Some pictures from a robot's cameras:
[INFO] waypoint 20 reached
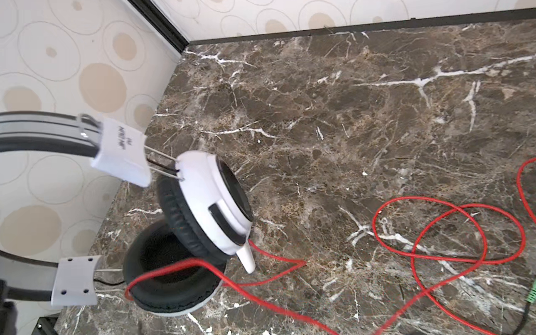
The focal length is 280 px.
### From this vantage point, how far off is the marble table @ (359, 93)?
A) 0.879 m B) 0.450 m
B) 0.450 m

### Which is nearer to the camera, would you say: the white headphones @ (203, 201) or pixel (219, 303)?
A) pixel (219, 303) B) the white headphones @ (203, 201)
B) the white headphones @ (203, 201)

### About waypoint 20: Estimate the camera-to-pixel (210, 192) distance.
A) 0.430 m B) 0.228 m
B) 0.228 m

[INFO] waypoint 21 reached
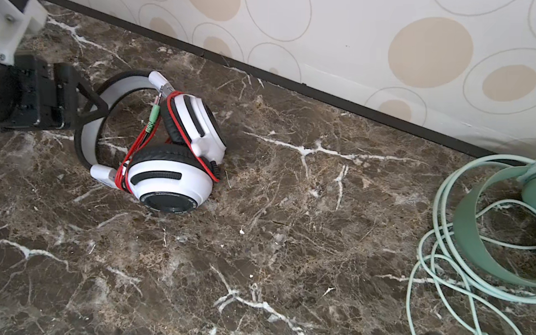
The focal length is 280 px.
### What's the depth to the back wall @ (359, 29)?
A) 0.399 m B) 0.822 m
A) 0.399 m

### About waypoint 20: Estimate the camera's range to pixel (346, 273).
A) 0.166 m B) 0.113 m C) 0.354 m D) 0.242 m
C) 0.354 m

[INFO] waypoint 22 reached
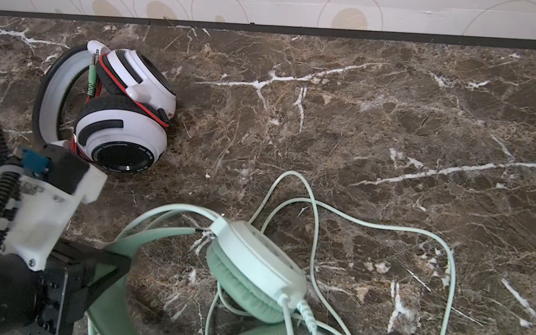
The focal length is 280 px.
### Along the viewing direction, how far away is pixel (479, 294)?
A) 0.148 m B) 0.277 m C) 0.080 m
B) 0.277 m

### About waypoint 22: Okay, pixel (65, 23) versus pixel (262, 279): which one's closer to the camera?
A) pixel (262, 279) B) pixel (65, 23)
A) pixel (262, 279)

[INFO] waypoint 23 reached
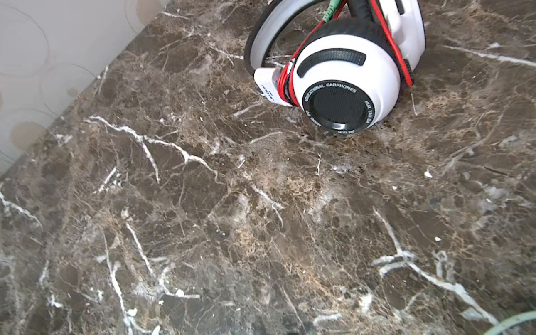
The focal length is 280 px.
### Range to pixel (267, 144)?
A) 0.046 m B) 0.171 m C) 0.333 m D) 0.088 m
C) 0.333 m

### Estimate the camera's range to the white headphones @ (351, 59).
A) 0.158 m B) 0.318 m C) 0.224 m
C) 0.224 m

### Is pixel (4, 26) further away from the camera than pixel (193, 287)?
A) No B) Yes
B) Yes

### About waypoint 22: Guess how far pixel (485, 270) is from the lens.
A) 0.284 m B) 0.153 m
A) 0.284 m

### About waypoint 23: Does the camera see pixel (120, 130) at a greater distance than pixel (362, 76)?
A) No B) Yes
B) Yes

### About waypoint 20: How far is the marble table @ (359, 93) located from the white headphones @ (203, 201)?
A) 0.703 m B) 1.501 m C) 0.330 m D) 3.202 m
C) 0.330 m

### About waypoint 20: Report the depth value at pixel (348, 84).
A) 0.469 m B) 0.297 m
A) 0.469 m

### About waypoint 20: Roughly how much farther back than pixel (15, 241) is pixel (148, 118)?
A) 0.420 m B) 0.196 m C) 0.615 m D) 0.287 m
B) 0.196 m

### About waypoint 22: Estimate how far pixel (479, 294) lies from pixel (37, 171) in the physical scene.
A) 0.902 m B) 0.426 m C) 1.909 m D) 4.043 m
B) 0.426 m

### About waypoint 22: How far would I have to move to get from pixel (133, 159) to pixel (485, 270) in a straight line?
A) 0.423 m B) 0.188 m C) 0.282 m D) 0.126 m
A) 0.423 m

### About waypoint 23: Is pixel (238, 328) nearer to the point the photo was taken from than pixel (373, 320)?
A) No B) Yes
A) No

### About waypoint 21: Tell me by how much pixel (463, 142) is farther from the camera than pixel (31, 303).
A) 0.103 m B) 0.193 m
A) 0.103 m

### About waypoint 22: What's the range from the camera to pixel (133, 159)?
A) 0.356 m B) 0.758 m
A) 0.356 m

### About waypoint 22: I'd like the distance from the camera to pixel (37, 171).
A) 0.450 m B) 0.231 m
B) 0.231 m

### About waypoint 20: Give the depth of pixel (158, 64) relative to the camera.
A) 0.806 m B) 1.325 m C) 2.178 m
A) 0.806 m

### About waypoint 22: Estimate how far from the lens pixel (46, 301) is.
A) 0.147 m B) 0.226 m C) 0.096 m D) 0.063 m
B) 0.226 m

